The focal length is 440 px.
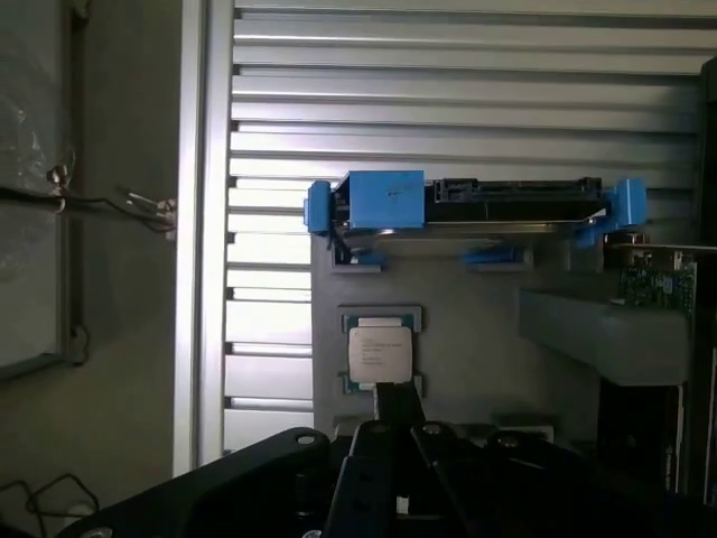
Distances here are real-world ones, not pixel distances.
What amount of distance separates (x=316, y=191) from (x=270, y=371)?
7.99 inches

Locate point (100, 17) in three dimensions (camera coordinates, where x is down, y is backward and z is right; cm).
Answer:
(-65.3, -110.8, -65.4)

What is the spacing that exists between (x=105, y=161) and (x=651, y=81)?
3.855 ft

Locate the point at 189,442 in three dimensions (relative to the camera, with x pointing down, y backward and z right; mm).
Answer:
(121, -317, -121)

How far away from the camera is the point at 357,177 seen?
15.4 centimetres

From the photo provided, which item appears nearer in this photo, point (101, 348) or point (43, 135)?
point (43, 135)

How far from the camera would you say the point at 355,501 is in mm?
77

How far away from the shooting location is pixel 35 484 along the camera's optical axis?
1.163 metres

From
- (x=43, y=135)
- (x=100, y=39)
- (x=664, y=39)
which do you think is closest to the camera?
(x=664, y=39)

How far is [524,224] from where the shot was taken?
0.159 meters

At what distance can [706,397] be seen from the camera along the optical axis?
293 millimetres

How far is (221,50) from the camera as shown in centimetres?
31.3

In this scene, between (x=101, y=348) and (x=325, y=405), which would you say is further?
(x=101, y=348)

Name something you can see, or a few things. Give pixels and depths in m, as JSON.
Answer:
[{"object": "cpu", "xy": [376, 354], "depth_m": 0.293}]

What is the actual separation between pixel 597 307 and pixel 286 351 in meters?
0.204

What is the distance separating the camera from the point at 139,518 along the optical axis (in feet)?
0.248

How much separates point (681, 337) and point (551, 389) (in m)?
0.148

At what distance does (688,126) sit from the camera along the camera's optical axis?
306 mm
